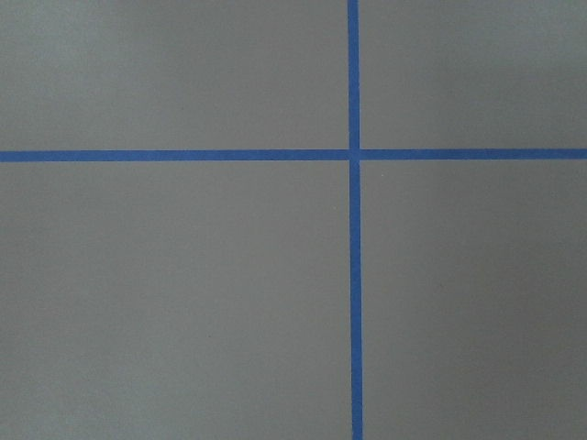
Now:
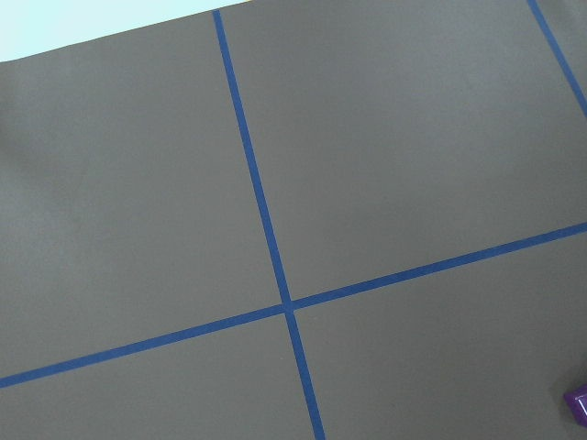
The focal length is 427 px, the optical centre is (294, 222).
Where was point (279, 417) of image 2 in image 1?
[315, 268]
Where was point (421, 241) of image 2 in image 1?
[528, 119]
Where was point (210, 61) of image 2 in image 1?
out of view
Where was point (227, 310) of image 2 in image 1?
[284, 140]
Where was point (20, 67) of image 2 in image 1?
out of view
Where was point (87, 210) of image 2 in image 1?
out of view
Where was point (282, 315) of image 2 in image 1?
[346, 162]
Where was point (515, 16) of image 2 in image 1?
out of view
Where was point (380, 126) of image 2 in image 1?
out of view
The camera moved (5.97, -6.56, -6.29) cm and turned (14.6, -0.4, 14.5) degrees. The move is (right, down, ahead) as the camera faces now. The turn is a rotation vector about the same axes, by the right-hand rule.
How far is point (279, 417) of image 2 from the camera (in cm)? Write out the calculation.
Match in image 1: (315, 268)
Lens distortion: small
With the camera's turn undone = (315, 268) rotated by (-14.6, 0.4, -14.5) degrees = (345, 375)
Shift in x = 345 - 279 = 66 px
Pixels from centre = 345 - 294 = 51 px
Depth = (focal length * move right - pixels from centre * move ahead) / shift = (427 * 5.97 - 51 * (-6.29)) / 66 = (2549.19 - (-320.79)) / 66 = 2869.98 / 66 = 43.5 cm
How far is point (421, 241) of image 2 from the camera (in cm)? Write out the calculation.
Match in image 1: (528, 119)
Lens distortion: small
With the camera's turn undone = (528, 119) rotated by (-14.6, 0.4, -14.5) degrees = (503, 175)
Shift in x = 503 - 421 = 82 px
Pixels from centre = 503 - 294 = 209 px
Depth = (focal length * move right - pixels from centre * move ahead) / shift = (427 * 5.97 - 209 * (-6.29)) / 82 = (2549.19 - (-1314.61)) / 82 = 3863.8 / 82 = 47.1 cm
